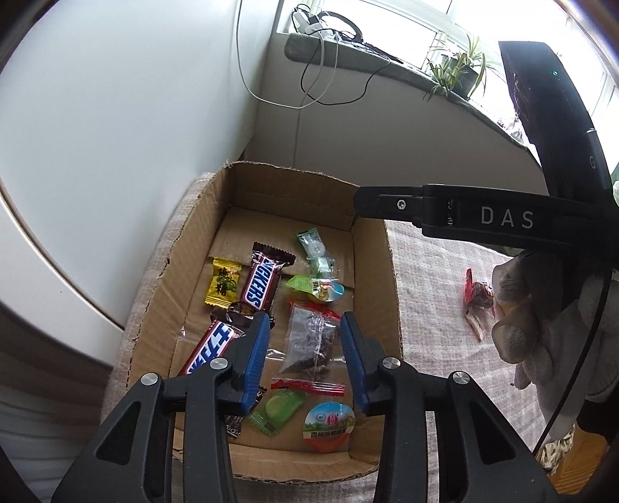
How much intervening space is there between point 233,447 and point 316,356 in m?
0.10

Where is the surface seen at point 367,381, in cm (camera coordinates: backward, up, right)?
(-7.1, -4.2, 2.1)

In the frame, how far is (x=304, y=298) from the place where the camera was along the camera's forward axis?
8.26 inches

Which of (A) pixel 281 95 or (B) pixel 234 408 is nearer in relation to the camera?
(B) pixel 234 408

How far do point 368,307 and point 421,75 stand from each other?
0.60 metres

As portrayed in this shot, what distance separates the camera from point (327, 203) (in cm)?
26.1

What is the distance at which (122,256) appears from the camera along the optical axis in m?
0.17

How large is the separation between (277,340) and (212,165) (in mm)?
319

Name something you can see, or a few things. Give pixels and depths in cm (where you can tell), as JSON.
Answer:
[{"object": "small clear green candy", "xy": [321, 265]}, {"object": "red-wrapped snack", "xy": [480, 298], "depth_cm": 25.4}, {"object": "green mint pack", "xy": [312, 242], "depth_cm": 24.9}, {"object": "yellow candy", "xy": [223, 282], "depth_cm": 20.2}, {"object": "cardboard box", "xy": [391, 310], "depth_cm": 17.3}]

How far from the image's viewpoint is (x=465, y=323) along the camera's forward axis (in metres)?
0.25

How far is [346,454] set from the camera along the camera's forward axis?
14.0 centimetres

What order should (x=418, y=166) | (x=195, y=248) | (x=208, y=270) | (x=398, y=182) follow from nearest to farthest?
(x=195, y=248), (x=208, y=270), (x=418, y=166), (x=398, y=182)

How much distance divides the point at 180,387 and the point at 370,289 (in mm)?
179

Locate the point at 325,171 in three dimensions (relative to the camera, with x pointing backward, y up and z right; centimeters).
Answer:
(-68.2, 25.9, 6.3)

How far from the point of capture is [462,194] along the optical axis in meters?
0.07

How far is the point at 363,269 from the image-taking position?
233 mm

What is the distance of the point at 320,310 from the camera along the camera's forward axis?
8.11 inches

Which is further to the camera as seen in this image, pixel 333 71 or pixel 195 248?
pixel 333 71
